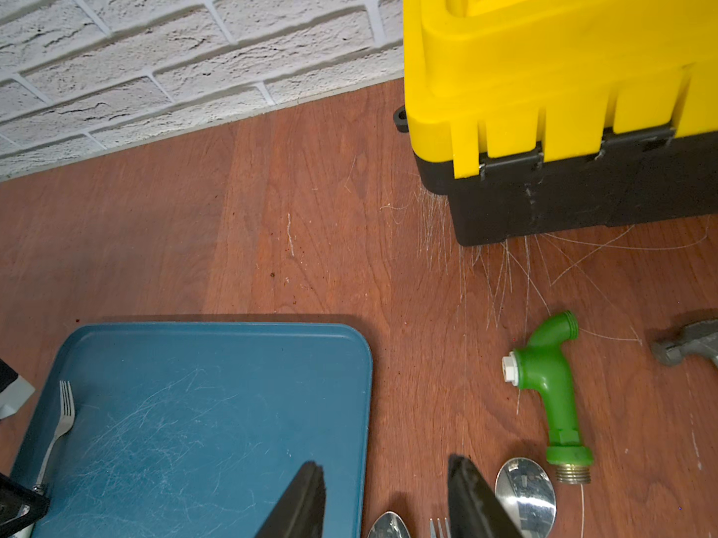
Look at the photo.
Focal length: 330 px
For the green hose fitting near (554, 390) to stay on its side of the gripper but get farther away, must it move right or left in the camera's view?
right
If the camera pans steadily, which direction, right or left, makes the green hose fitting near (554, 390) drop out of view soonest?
left
